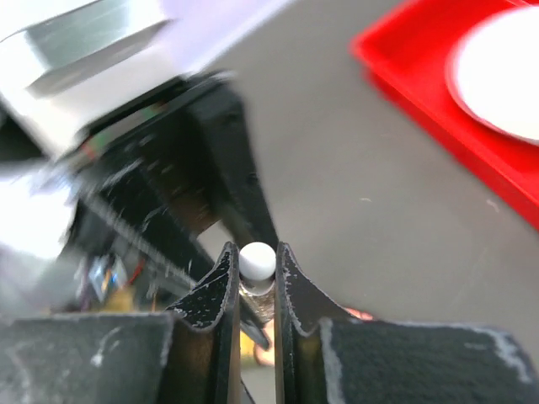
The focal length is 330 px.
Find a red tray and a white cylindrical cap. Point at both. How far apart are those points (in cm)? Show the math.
Red tray: at (402, 50), depth ≈ 53.6 cm
White cylindrical cap: at (257, 256), depth ≈ 12.6 cm
Gap across the image ≈ 35.2 cm
Depth gap = 53.6 - 12.6 = 41.0 cm
Distance = √(gap across the image² + depth gap²) = √(35.2² + 41.0²) = 54.0 cm
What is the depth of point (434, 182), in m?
0.457
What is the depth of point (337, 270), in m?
0.450
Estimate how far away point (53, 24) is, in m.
0.079
